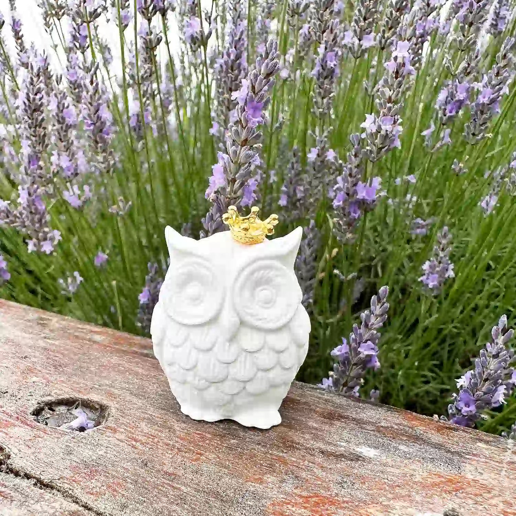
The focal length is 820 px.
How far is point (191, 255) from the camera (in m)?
0.282
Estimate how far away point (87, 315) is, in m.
0.428
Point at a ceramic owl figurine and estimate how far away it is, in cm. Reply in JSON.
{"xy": [231, 321], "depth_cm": 28.4}
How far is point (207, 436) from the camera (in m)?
0.295
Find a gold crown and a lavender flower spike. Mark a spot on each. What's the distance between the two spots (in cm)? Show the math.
Gold crown: pixel (249, 225), depth ≈ 28.7 cm
Lavender flower spike: pixel (243, 139), depth ≈ 29.3 cm
Gap across the image ≈ 3.1 cm
Depth gap = 29.3 - 28.7 = 0.6 cm
Total distance = √(gap across the image² + depth gap²) = √(3.1² + 0.6²) = 3.2 cm
